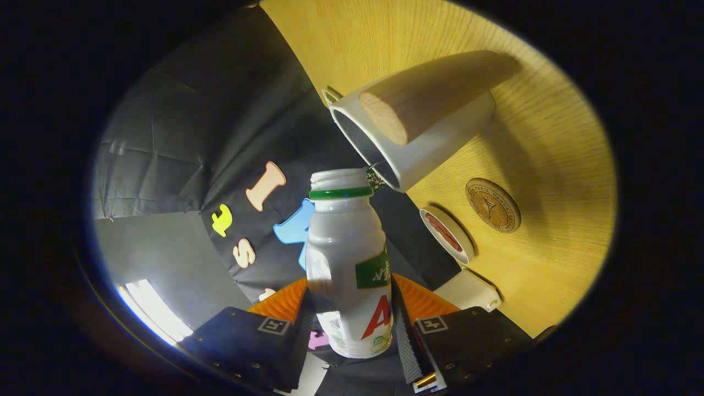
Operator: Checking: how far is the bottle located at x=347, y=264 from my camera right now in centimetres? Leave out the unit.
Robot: 9.2
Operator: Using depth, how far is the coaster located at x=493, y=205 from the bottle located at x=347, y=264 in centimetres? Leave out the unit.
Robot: 16.9
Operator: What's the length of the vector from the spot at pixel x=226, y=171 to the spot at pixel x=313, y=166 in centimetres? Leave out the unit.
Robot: 57.5
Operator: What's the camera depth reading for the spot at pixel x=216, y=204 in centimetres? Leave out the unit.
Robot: 94.1
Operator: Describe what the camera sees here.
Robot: Through a round fisheye view, a gripper with orange and black fingers holds a white container with a green ring near its top and a red letter on its side. Beyond it are a white cup-like container with a wooden piece across it, a round brown disc and a light wood surface. Colourful letter shapes lie on a dark surface to the left.
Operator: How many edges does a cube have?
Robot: A cube has twelve edges.
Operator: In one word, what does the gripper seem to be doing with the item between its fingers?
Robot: Holding
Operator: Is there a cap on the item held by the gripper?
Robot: No, no cap is visible
